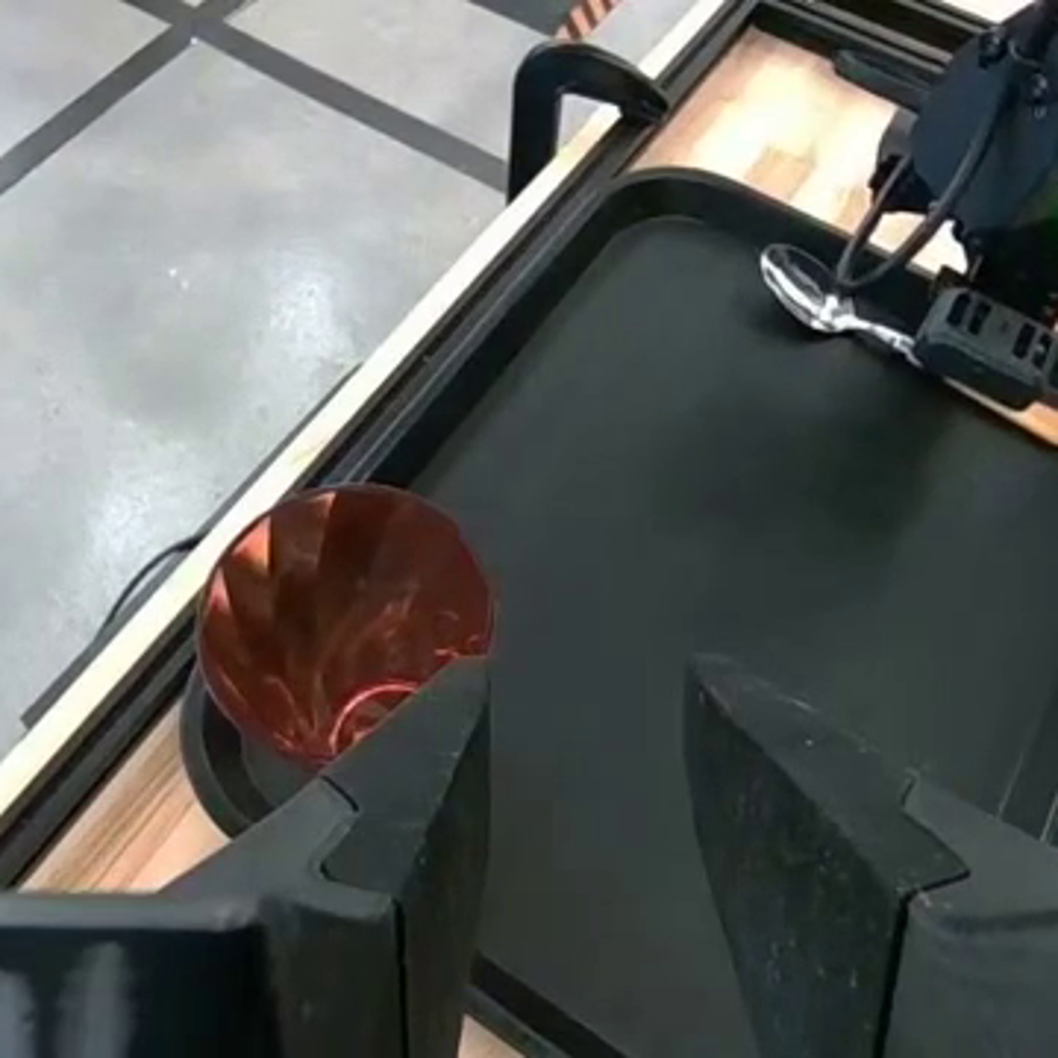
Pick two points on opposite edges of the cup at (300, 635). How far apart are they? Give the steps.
True span ≈ 9.0 cm
Opposite edges: (211, 699), (456, 525)
Span in the image = √((456 − 211)² + (699 − 525)²) = 301 px
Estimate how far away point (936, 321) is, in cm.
41.4
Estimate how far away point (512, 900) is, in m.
0.396
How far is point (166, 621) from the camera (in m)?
0.430
